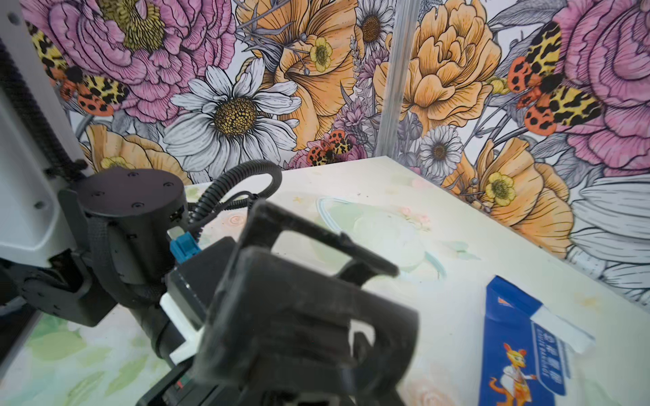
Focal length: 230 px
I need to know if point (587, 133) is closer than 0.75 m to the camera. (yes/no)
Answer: yes
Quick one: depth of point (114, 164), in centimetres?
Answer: around 49.2 cm
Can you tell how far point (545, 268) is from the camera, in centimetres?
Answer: around 34.6 cm
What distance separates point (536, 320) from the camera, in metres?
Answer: around 0.240 m
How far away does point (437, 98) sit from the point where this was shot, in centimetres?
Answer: around 55.0 cm
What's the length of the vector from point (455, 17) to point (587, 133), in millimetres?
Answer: around 327 mm
